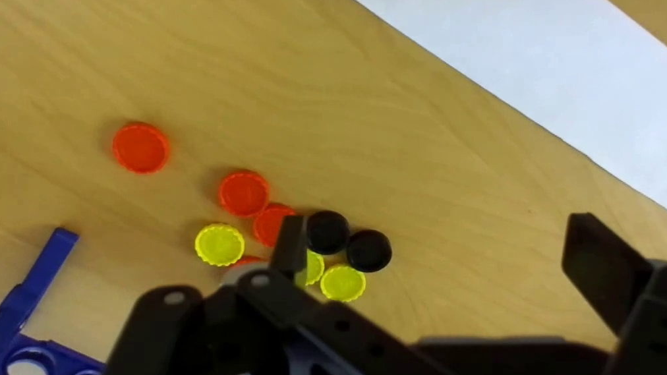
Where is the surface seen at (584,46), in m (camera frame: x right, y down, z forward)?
(0.141, -0.079, 0.264)

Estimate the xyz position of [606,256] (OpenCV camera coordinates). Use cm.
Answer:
(7.6, 1.9, 13.4)

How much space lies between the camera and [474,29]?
0.260m

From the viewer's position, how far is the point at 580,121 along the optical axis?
0.941ft

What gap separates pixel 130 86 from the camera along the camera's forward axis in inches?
10.88

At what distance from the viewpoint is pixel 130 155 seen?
0.292 metres

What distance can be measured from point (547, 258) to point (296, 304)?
0.283 meters

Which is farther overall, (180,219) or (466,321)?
(466,321)

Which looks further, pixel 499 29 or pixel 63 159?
pixel 63 159

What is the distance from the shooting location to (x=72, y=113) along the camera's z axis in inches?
11.18

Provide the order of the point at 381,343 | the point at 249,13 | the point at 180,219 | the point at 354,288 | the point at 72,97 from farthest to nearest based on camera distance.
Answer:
the point at 354,288, the point at 180,219, the point at 72,97, the point at 249,13, the point at 381,343

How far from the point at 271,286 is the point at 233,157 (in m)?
0.195

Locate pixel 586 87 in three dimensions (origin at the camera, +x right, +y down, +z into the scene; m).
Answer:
(0.148, -0.058, 0.276)

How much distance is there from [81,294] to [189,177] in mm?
128

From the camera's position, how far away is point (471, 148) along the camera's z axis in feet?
0.972

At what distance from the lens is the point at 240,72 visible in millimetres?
273

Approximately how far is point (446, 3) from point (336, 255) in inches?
6.94

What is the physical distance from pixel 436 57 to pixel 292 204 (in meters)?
0.129

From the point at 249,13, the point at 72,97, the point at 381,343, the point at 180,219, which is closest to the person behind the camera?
the point at 381,343

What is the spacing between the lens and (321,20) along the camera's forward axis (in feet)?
0.849

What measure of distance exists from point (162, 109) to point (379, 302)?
201mm

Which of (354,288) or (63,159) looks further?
(354,288)

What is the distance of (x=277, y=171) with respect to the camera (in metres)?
0.303
